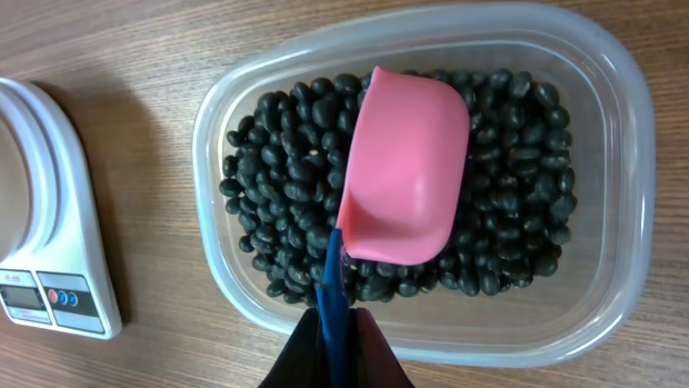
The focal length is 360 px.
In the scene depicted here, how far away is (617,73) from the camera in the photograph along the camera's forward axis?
9.7cm

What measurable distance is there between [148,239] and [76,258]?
0.06m

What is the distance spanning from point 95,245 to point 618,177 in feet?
1.09

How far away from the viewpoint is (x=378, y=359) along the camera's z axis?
0.214 ft

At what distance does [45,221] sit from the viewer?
0.865 ft

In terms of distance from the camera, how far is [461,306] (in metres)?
0.20

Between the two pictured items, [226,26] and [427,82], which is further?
[226,26]

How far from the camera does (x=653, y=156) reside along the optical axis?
98 millimetres

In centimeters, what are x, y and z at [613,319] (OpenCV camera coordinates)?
(8.0, 3.7, 10.7)

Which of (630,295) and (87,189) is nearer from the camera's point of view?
(630,295)

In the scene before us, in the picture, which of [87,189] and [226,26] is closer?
[226,26]

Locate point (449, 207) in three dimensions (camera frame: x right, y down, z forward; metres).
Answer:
(0.034, 0.004, 0.116)

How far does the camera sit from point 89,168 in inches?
11.32

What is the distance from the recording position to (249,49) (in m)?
0.22

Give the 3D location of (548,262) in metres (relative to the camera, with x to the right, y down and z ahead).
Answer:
(0.079, 0.027, 0.140)

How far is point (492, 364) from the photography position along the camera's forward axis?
4.81 inches

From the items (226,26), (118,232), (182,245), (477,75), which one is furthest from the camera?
(118,232)

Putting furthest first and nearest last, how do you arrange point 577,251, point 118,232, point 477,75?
1. point 118,232
2. point 577,251
3. point 477,75

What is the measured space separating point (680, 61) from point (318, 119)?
149 mm

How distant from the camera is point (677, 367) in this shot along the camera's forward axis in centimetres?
16.6

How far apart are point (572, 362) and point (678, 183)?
3.83 inches

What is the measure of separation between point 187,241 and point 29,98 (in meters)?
0.16

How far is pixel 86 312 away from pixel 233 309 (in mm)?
140
